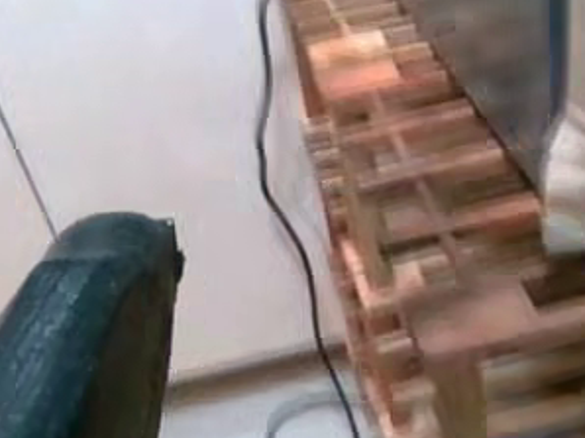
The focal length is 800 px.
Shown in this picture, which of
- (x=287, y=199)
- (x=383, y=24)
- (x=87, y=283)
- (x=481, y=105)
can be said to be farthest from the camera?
(x=287, y=199)

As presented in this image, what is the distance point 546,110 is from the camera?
0.307 metres

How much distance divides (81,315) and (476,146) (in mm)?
399

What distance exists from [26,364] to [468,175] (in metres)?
0.390

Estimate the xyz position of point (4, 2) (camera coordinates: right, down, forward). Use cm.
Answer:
(-27.0, -20.4, 74.0)

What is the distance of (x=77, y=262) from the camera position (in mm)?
79

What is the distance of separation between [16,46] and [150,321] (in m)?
0.747

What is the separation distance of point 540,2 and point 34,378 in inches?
10.22

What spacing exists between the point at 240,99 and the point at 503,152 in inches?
17.14

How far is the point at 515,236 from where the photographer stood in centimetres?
38.6

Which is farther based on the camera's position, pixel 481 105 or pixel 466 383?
pixel 481 105

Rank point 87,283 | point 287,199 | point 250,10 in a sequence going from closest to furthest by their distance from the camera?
point 87,283
point 250,10
point 287,199

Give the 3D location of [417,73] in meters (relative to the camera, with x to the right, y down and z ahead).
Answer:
(0.083, -0.097, 0.515)

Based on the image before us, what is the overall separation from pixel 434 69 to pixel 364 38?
0.071 meters

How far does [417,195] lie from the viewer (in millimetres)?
423

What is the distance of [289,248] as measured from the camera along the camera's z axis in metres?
0.946

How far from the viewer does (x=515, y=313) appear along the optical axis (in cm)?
33.6

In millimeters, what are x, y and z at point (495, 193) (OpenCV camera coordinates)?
(112, -14, 430)

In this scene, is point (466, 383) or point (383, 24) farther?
point (383, 24)

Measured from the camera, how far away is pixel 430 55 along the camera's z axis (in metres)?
0.529

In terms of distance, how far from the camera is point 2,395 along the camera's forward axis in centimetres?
6.4

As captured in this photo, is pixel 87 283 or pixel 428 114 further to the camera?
pixel 428 114

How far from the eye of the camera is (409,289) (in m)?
0.358
